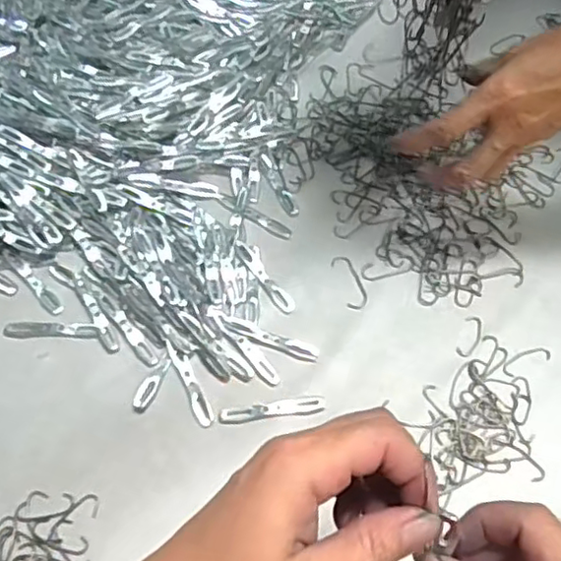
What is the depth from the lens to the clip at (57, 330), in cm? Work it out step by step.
Opposite edges: (3, 330), (99, 330)
Physical span across the line of sight ≈ 6.7 cm
Span in the image = 99 − 3 = 96 px
Focal length ≈ 630 px
Distance = focal length × physical span ÷ span in the image = 630 × 6.7 ÷ 96 = 44.0 cm
